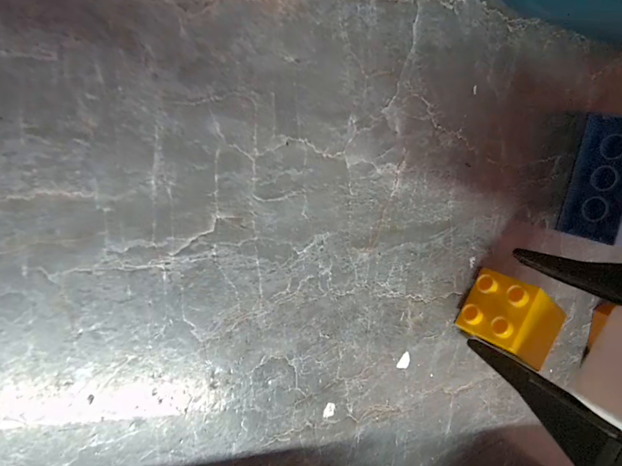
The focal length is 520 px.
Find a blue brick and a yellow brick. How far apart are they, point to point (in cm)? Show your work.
Blue brick: pixel (621, 143), depth ~ 28.1 cm
Yellow brick: pixel (510, 312), depth ~ 25.6 cm
Gap across the image ~ 11.2 cm
Depth gap = 28.1 - 25.6 = 2.5 cm
Distance = sqrt(gap across the image**2 + depth gap**2) = sqrt(11.2**2 + 2.5**2) = 11.5 cm
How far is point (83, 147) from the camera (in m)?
0.141
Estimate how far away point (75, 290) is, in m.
0.152
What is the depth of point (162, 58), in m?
0.147
